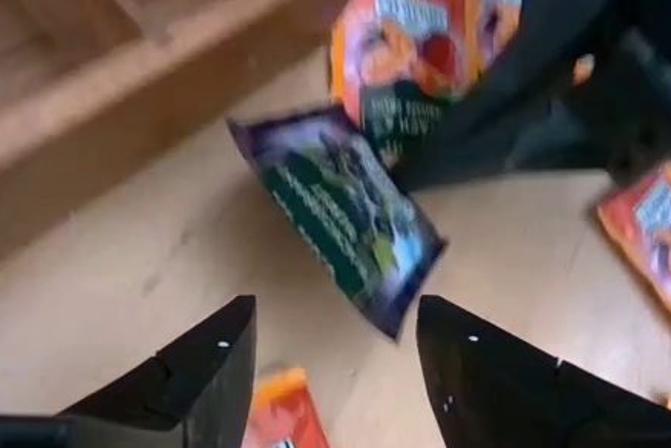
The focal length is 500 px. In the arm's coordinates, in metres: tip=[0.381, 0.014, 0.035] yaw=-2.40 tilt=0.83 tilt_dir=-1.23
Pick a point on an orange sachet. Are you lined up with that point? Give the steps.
Orange sachet: at (281, 442)
Where the gripper would land if it went straight down: (263, 345)
Offset right in the picture ≈ 0.004 m
Offset up in the picture ≈ -0.025 m
Picture right, in the arm's axes = (cos(yaw), sin(yaw)) = (cos(-2.40), sin(-2.40)) = (-0.737, -0.675)
Picture up, in the arm's axes = (-sin(yaw), cos(yaw)) = (0.675, -0.737)
Move = offset right · picture right + offset up · picture up = 0.004 · (-0.737, -0.675) + (-0.025) · (0.675, -0.737) = (-0.020, 0.016) m
Goal = tip + move = (0.381, 0.014) + (-0.020, 0.016) = (0.361, 0.030) m
Distance to move = √((-0.020)² + 0.016²) = 0.026 m
Lined up (within 0.02 m)? 0.026 ≥ 0.02, so no
